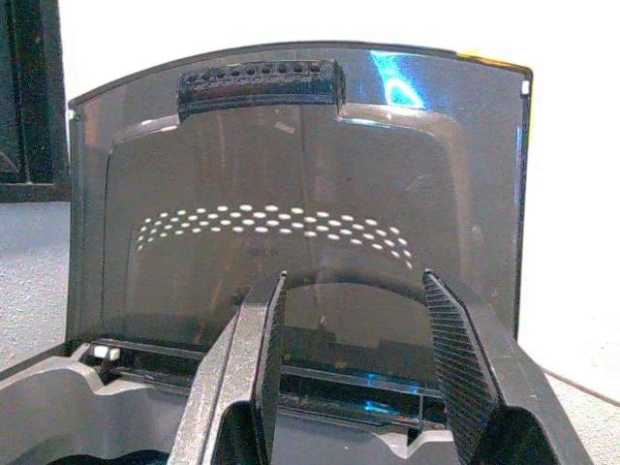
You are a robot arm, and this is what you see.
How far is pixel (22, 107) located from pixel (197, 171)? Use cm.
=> 35.3 centimetres
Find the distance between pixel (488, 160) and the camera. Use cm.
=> 29.0 centimetres
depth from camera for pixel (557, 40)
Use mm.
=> 424 millimetres
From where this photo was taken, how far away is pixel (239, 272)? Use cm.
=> 35.8 centimetres
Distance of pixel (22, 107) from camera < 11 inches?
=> nope
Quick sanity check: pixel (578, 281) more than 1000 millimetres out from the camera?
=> nope
